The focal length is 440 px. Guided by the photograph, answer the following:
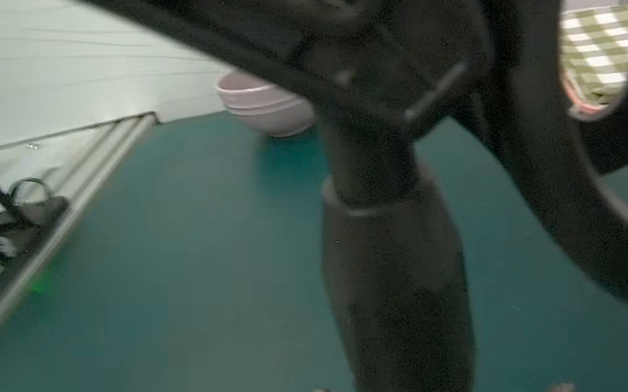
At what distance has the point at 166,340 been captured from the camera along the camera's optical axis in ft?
1.02

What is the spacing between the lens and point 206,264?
366 mm

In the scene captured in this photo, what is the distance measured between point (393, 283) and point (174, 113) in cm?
67.6

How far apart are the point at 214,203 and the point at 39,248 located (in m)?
0.14

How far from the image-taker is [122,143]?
0.62 meters

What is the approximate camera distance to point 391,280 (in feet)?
0.22

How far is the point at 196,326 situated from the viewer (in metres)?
0.31

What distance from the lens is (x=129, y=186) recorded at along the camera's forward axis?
20.49 inches

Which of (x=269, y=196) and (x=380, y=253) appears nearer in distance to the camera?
(x=380, y=253)

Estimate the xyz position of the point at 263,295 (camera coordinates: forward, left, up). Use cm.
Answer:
(31.8, 2.9, -6.1)

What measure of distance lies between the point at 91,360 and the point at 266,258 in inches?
4.46

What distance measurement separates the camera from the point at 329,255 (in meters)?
0.07

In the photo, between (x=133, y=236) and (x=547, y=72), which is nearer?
(x=547, y=72)

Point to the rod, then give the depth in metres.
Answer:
(396, 283), 0.068 metres

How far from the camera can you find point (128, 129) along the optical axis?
0.67 meters

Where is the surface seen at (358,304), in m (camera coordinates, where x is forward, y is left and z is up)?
(0.072, -0.008, -0.016)

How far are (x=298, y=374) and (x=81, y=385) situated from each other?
5.08 inches
